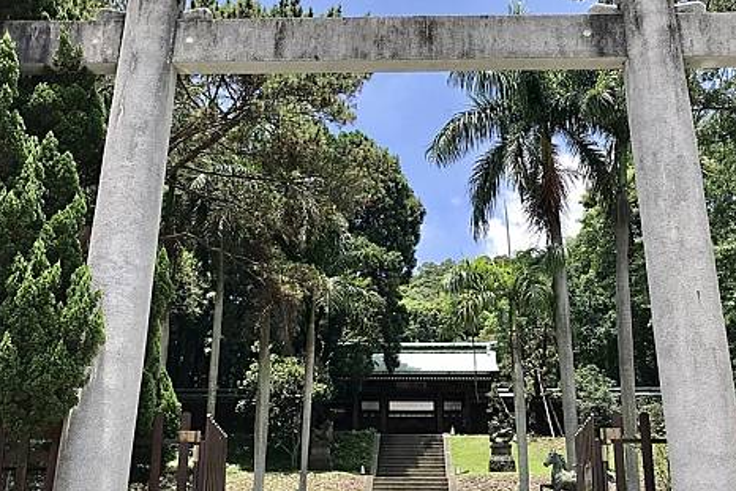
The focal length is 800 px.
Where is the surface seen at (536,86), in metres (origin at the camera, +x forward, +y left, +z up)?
(18.00, -3.76, 3.56)

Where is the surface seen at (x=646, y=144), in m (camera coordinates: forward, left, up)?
(7.80, -2.72, 0.98)

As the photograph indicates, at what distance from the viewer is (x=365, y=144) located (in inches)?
656

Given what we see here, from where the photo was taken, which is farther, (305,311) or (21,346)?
(305,311)

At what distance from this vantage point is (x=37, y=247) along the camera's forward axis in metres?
6.84

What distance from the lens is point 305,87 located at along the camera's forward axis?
13338mm

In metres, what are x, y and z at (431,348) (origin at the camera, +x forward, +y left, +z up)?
(40.19, -3.23, -5.17)

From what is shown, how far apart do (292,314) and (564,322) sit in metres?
6.93

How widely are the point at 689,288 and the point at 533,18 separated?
318 cm

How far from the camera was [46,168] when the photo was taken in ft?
25.0

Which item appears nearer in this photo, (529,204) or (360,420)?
(529,204)

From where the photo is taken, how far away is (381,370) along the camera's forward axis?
3619 centimetres

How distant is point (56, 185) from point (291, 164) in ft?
22.5

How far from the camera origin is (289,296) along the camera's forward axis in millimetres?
18468

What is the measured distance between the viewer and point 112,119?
8.04 m

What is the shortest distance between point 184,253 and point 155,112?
38.6 ft

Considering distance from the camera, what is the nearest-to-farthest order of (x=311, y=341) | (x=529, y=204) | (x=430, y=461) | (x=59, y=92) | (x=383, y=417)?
(x=59, y=92) < (x=529, y=204) < (x=311, y=341) < (x=430, y=461) < (x=383, y=417)

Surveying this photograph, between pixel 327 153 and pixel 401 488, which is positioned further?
pixel 401 488

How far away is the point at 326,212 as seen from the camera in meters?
15.9

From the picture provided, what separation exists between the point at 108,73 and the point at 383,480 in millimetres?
22559

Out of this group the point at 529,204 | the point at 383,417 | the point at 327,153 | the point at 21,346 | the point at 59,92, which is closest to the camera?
the point at 21,346

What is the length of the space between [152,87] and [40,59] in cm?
125

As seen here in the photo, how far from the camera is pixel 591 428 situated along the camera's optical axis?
8.54 meters
